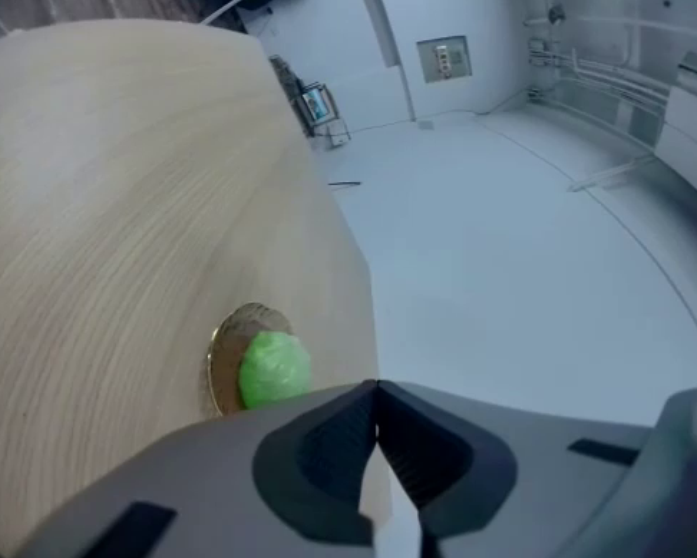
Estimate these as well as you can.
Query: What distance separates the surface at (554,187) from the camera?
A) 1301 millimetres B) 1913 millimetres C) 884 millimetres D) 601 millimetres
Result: C
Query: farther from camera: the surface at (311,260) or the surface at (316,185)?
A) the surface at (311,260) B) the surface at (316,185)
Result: B
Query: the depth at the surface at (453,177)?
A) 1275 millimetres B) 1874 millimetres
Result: A
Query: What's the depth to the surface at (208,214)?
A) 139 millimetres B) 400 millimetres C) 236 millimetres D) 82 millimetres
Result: C
